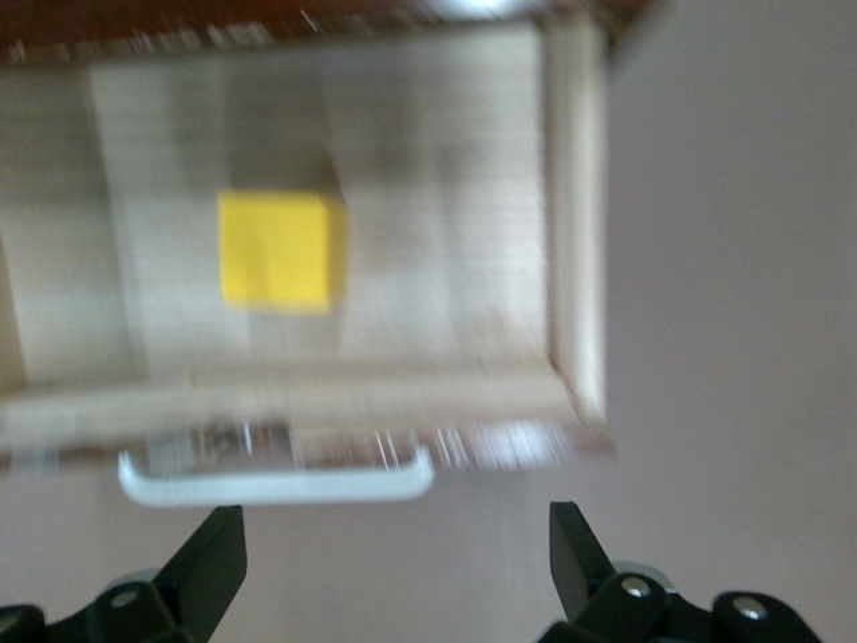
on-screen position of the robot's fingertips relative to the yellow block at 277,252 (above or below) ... Below.
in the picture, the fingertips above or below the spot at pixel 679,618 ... Above.
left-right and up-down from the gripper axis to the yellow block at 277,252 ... Left by 5.5 centimetres and up by 8.3 centimetres.
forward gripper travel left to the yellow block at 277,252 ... 7.1 centimetres.
